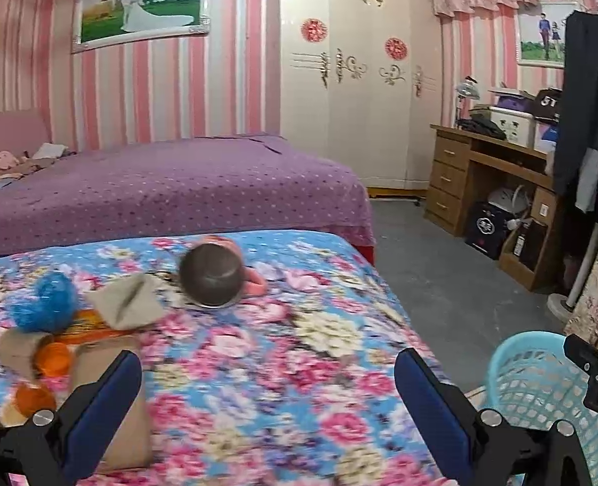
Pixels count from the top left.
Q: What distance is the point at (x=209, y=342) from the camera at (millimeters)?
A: 284
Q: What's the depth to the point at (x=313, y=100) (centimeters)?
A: 227.0
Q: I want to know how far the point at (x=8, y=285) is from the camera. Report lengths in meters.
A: 0.315
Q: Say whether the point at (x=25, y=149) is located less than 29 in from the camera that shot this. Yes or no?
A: No.
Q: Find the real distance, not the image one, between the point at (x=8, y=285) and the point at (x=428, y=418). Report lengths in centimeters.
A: 53.5
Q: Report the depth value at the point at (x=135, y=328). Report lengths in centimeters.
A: 29.0
